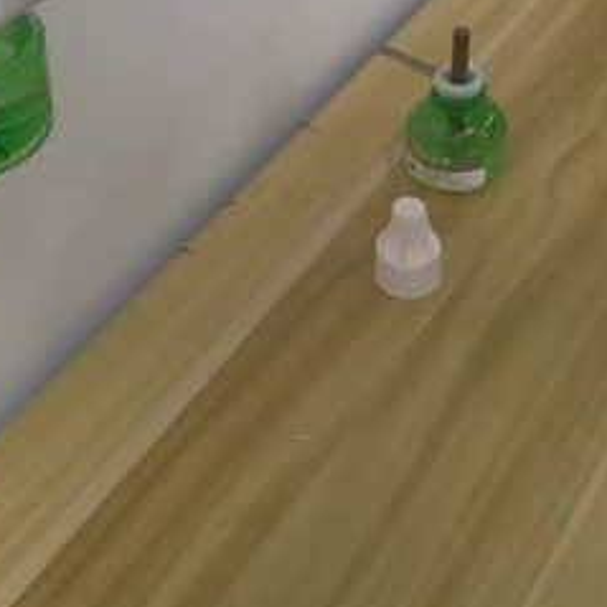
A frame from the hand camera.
[request] What size is the white cap at <407, 247> along its longest edge in inches? Leave out the unit.
[reply] 1.6
[request] check: width of the white cap at <407, 247> < 2 inches? True or false?
[reply] True.
